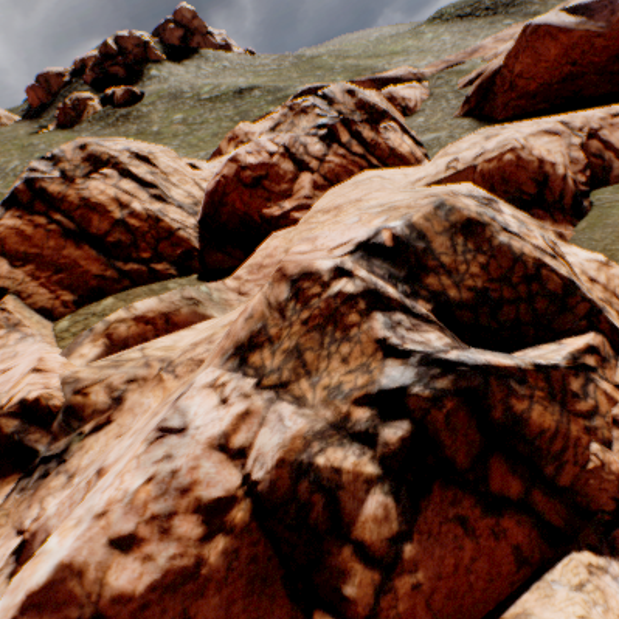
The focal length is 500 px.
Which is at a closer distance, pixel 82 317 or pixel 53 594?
pixel 53 594

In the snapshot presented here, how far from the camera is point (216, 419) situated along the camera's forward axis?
9.05 meters

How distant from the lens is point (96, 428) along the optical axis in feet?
48.9

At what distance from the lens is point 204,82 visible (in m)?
71.3

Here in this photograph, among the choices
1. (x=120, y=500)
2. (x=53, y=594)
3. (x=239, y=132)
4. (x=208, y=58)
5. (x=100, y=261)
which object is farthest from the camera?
(x=208, y=58)

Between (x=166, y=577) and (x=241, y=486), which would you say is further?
(x=241, y=486)

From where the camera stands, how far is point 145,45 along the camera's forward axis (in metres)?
76.6

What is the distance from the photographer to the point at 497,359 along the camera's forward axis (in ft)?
29.9

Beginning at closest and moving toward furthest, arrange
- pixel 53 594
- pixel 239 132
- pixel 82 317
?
pixel 53 594 → pixel 82 317 → pixel 239 132

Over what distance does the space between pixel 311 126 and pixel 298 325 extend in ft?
78.9

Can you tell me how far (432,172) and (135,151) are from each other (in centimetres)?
1961

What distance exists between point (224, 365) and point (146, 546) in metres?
4.18

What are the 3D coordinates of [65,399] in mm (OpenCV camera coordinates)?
(-7726, 2973, 16149)

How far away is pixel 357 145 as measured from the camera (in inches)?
1223

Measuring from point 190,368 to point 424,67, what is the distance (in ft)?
171

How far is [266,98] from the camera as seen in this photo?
202 ft

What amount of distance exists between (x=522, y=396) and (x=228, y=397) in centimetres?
548

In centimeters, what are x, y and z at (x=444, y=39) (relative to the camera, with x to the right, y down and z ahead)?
(1704, -3291, 6590)

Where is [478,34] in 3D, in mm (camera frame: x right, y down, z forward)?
(20536, -32351, 63430)

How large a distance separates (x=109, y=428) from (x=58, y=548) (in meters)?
7.62

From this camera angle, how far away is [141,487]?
784cm

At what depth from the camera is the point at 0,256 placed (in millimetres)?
28064

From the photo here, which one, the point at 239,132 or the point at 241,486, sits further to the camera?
the point at 239,132
